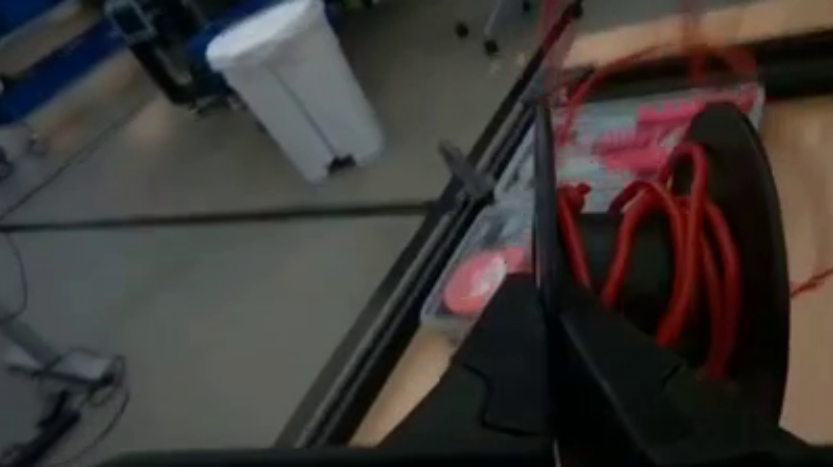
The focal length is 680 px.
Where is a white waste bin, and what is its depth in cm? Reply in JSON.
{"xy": [277, 55], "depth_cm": 232.0}
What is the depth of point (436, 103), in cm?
279.6
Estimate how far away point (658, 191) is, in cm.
13.4
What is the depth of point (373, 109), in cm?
272.9
